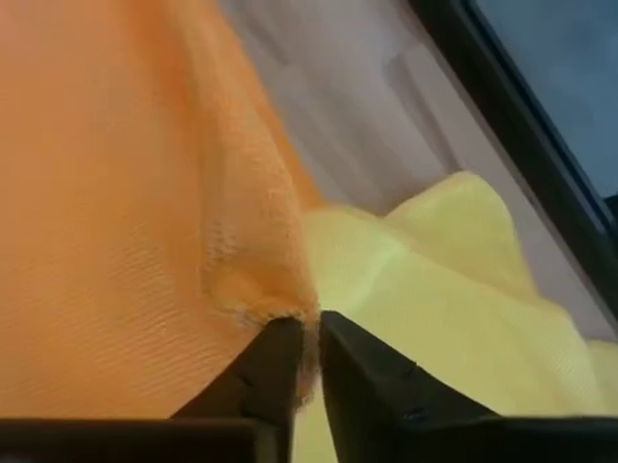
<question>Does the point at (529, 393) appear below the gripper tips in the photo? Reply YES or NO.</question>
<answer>YES</answer>
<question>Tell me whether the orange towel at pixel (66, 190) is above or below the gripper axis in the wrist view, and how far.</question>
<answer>2 centimetres up</answer>
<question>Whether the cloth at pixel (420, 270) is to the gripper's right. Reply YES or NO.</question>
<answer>YES</answer>
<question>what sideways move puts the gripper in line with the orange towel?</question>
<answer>8 centimetres left</answer>
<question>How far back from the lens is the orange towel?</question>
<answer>16 centimetres</answer>
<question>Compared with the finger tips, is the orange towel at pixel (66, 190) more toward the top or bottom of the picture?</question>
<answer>top</answer>
